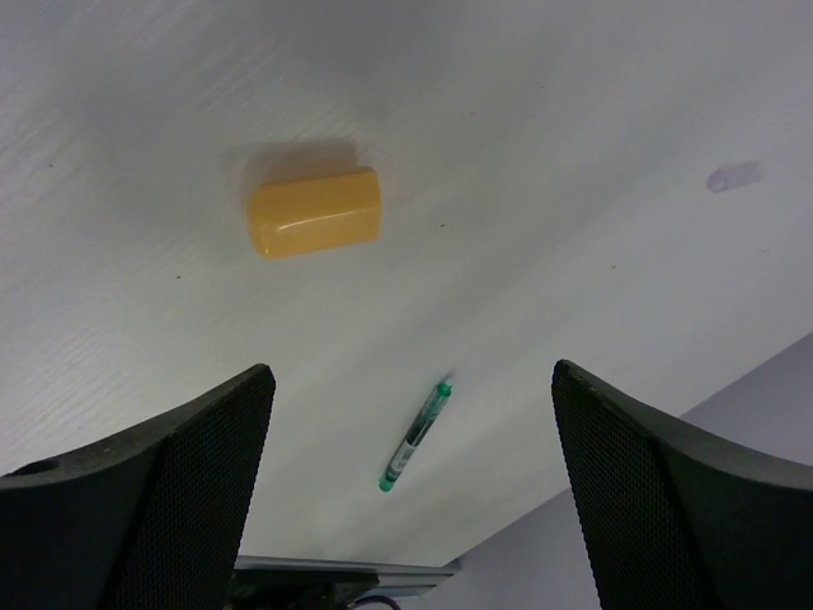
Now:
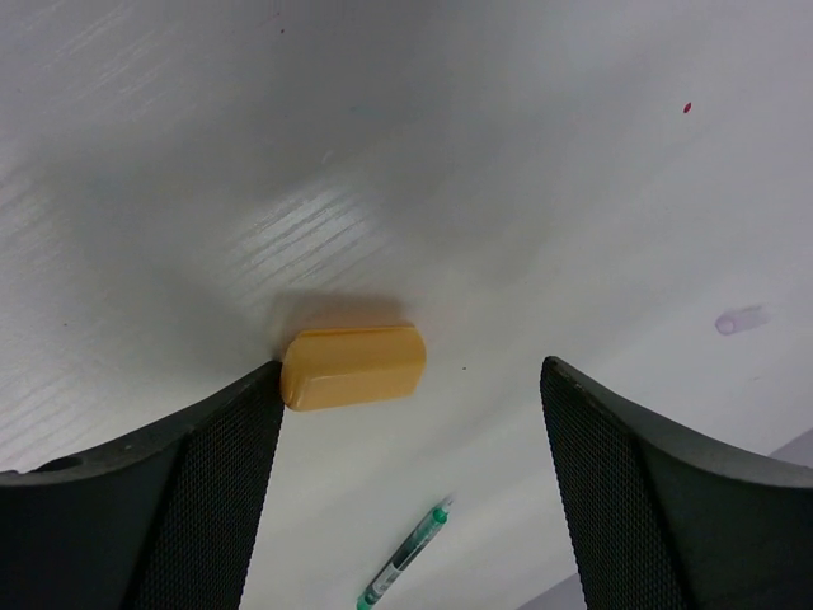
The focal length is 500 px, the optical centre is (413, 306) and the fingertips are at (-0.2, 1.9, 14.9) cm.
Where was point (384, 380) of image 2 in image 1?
[348, 221]
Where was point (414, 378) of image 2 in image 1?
[378, 220]
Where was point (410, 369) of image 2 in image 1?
[373, 209]
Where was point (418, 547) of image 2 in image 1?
[428, 421]
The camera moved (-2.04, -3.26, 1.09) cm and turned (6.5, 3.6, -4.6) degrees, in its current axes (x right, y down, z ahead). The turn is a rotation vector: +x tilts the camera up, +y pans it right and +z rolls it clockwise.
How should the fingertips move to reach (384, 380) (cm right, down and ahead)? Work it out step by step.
Match in image 1: (348, 221)
Lens distortion: small
Corrected for the turn = (348, 221) rotated by (-6.5, -3.6, 4.6) degrees = (322, 272)
Parallax in y = 272 - 380 = -108 px
Pixels from centre = 272 - 306 = -34 px
Depth = (focal length × move down - pixels from centre × move ahead) / parallax = (500 × (-3.26) - (-34) × 1.09) / (-108) = (-1630 - (-37.06)) / (-108) = -1592.94 / (-108) = 14.7 cm
Right of the camera = (x - centre x) × depth / focal length = (384 - 413) × 14.7 / 500 = -0.9 cm
Down from the camera = (y - centre y) × depth / focal length = (380 - 306) × 14.7 / 500 = 2.2 cm
From the fingertips = (right, down, depth) - fingertips = (-0.9, 2.2, 14.7) - (-0.2, 1.9, 14.9) = (-0.7, 0.3, -0.2) cm
Would closing now pinch that exact spot? yes
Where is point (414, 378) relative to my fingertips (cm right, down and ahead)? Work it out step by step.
Match in image 1: (378, 220)
Lens distortion: small
Corrected for the turn = (378, 220) rotated by (-6.5, -3.6, 4.6) degrees = (352, 273)
Parallax in y = 273 - 378 = -105 px
Pixels from centre = 273 - 306 = -33 px
Depth = (focal length × move down - pixels from centre × move ahead) / parallax = (500 × (-3.26) - (-33) × 1.09) / (-105) = (-1630 - (-35.97)) / (-105) = -1594.03 / (-105) = 15.2 cm
Right of the camera = (x - centre x) × depth / focal length = (414 - 413) × 15.2 / 500 = 0.0 cm
Down from the camera = (y - centre y) × depth / focal length = (378 - 306) × 15.2 / 500 = 2.2 cm
From the fingertips = (right, down, depth) - fingertips = (0.0, 2.2, 15.2) - (-0.2, 1.9, 14.9) = (0.2, 0.3, 0.3) cm
Would closing now pinch that exact spot? yes
